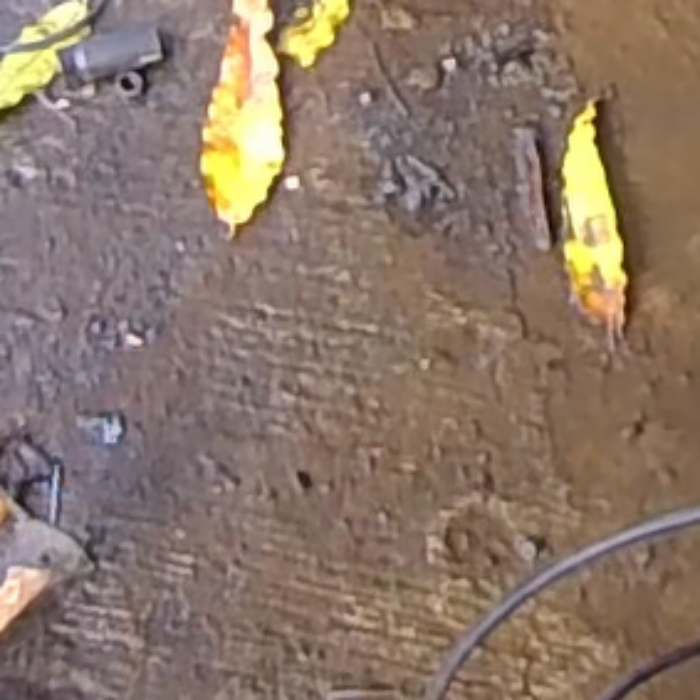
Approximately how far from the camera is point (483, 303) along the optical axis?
0.859 metres

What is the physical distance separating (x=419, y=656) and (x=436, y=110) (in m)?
0.344

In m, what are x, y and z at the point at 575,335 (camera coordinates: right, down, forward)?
(0.133, -0.009, 0.859)

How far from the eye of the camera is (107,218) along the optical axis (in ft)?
2.808

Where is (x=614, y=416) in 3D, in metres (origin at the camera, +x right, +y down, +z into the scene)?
(0.153, 0.039, 0.845)

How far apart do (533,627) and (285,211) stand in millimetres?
283

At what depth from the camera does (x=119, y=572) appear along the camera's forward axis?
77.0 cm

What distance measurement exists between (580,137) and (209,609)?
375mm

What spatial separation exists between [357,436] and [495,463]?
0.264ft

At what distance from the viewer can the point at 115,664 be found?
749 millimetres

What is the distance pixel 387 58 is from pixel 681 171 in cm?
19.9

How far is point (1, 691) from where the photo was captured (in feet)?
2.422

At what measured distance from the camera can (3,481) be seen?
0.780 m

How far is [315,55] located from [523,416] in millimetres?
266

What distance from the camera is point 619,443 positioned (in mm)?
839

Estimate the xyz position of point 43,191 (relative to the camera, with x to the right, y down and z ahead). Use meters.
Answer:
(-0.187, -0.096, 0.858)

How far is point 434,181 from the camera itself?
2.911ft

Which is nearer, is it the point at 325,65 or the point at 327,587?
the point at 327,587

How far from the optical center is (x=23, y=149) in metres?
0.867
